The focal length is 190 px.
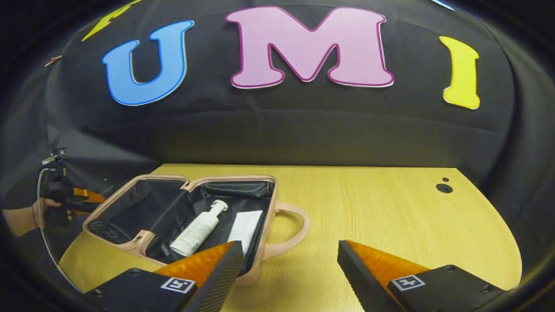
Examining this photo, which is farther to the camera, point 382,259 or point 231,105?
point 231,105

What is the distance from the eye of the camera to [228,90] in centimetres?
42.1

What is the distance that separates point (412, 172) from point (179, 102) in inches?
28.89

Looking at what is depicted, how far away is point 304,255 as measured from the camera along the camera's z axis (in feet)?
0.896

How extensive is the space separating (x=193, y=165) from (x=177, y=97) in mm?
297

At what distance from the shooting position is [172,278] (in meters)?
0.062

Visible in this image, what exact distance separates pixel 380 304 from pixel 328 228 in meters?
0.301

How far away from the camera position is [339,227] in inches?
12.98

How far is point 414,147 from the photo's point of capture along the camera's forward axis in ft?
1.487

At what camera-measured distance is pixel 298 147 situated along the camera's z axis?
51.7 centimetres

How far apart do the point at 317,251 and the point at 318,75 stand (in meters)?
0.409

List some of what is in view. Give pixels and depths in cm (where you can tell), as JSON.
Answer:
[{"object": "white pump bottle", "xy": [198, 229], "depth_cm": 30.9}, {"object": "flat white packet", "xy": [246, 229]}, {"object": "pale pink hard-shell suitcase", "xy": [120, 241]}, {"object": "yellow wooden counter", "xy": [383, 211], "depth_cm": 35.3}]

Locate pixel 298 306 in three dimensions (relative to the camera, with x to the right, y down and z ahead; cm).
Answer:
(2.8, 24.0, 17.8)

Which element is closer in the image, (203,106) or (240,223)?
(240,223)

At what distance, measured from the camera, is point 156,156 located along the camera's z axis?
0.586 m

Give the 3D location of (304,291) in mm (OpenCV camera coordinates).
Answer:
(38, 225, 205)

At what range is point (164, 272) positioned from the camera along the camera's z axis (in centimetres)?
7.1

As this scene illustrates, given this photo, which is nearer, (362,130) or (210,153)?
(362,130)
